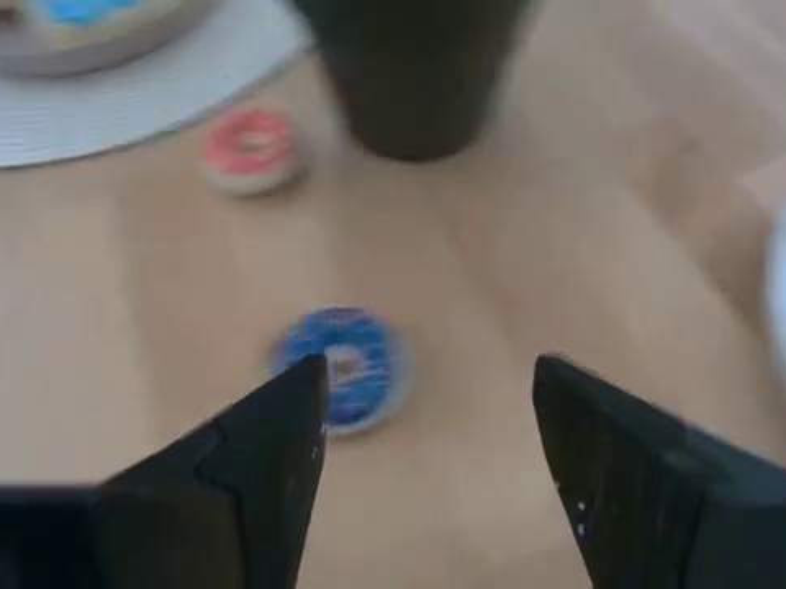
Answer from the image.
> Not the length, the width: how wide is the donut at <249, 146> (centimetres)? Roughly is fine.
The donut at <249, 146> has a width of 5 cm.
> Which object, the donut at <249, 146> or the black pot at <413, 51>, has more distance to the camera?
Of the donut at <249, 146> and the black pot at <413, 51>, the one sitting further away is the donut.
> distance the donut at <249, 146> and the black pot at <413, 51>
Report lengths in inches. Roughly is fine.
From the donut at <249, 146> to the black pot at <413, 51> it is 4 in.
